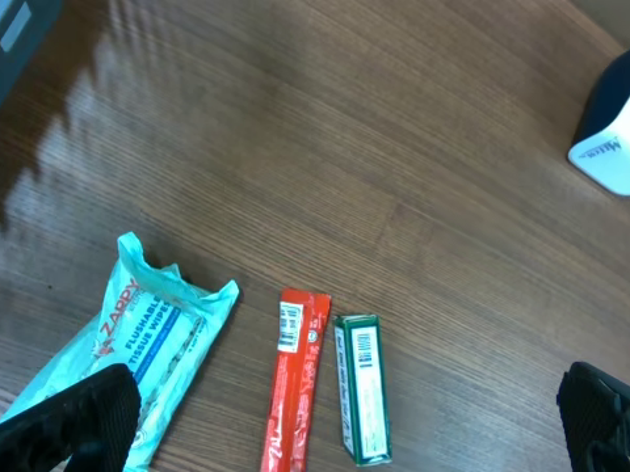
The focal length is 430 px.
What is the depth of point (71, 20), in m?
0.272
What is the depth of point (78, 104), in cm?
26.9
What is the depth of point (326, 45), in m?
0.331
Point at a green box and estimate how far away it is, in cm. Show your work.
Location: (366, 426)
Edge pixels: (341, 392), (385, 387)
Apparent size = √((385 − 341)² + (392 − 387)²) = 44 px
Real size ≈ 3.0 cm
Depth = focal length × real size ÷ apparent size = 430 × 3.0 ÷ 44 = 29.3 cm
